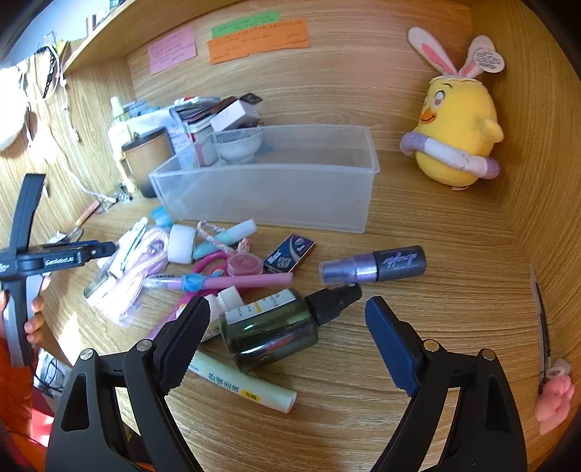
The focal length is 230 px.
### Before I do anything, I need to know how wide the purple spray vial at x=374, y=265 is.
2.3 centimeters

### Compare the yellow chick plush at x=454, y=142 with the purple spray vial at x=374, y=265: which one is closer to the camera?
The purple spray vial

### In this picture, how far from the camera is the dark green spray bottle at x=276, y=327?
11.8 centimeters

